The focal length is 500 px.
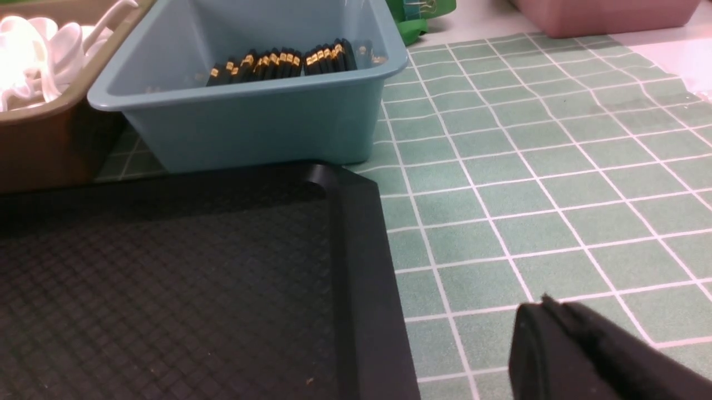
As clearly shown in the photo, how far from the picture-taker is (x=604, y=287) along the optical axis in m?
0.28

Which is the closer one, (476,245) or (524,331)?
(524,331)

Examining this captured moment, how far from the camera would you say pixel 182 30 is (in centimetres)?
53.5

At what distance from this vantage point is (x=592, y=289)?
0.928ft

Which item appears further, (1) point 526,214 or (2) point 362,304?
(1) point 526,214

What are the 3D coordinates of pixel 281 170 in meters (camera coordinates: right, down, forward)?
(-0.067, -0.030, 0.394)

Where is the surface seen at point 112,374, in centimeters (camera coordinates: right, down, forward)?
(-13.5, 8.8, 27.0)

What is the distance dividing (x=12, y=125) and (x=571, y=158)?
0.40 m

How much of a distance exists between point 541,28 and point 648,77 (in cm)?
14.6

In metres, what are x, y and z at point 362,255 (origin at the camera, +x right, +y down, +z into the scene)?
(-0.002, 0.027, 0.290)

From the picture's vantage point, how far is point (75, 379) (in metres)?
0.27

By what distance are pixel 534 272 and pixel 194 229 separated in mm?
230

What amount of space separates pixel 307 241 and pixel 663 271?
0.702 ft

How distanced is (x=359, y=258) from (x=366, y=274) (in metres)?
0.01

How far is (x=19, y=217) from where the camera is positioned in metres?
0.39

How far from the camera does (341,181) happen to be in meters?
0.36

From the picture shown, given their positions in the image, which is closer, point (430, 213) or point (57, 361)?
point (57, 361)

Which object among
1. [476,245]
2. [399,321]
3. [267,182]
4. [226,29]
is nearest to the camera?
[399,321]

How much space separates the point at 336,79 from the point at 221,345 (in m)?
0.18

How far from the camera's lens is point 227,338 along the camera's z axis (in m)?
0.28

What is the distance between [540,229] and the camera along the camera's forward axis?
1.062 feet

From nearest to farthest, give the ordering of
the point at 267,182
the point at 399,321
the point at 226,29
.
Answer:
the point at 399,321 → the point at 267,182 → the point at 226,29

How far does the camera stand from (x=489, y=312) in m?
0.28
